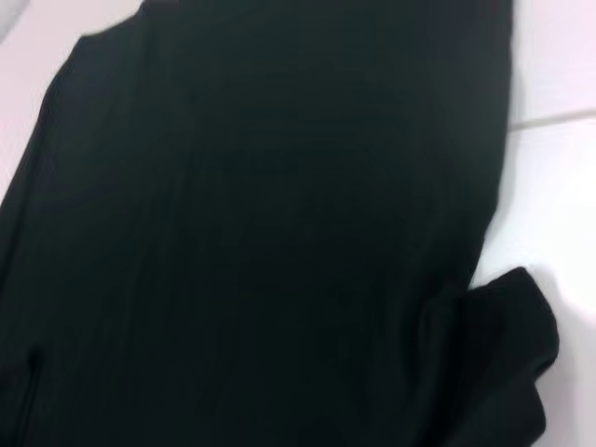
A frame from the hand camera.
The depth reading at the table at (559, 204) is 29.0 centimetres.
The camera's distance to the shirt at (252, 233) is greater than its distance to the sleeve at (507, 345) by 12.3 centimetres.
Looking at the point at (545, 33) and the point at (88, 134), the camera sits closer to the point at (545, 33).
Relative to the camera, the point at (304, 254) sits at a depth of 35.0 centimetres.
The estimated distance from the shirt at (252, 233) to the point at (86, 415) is 15.5 centimetres.
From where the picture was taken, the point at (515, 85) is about 34.9 centimetres away.
